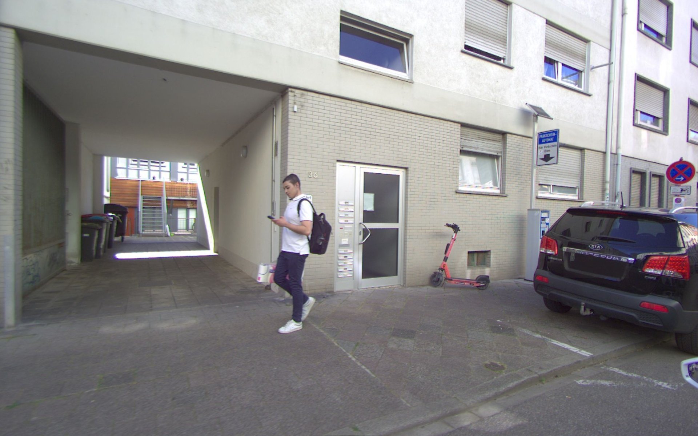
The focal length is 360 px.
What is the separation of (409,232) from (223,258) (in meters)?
5.27

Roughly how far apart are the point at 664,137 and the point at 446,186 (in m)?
10.3

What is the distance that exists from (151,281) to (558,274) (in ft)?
22.0

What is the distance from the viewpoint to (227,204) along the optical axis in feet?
30.2

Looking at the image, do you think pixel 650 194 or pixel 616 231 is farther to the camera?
pixel 650 194

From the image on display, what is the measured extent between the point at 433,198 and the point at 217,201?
6.33 meters

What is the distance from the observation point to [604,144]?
10.3 m

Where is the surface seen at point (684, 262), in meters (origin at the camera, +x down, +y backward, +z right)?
(0.44, -3.94, 3.66)

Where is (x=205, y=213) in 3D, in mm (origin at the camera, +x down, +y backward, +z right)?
(-231, -12486, -5112)

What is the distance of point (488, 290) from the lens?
21.8ft

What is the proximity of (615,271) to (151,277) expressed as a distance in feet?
24.2

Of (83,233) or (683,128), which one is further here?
(683,128)

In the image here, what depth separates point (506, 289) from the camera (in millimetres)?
6859

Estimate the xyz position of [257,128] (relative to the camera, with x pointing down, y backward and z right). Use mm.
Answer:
(-1690, -6829, -1801)

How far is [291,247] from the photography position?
4.28 m

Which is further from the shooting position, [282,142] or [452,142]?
[452,142]

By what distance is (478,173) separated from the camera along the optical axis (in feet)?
31.4

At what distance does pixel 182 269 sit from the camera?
310 inches

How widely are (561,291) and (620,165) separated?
28.1ft

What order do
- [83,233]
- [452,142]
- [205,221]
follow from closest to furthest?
[452,142], [83,233], [205,221]

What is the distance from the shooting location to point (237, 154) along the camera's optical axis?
816cm

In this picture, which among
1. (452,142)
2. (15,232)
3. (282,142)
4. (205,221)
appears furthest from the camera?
(205,221)

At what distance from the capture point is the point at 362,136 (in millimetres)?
6266
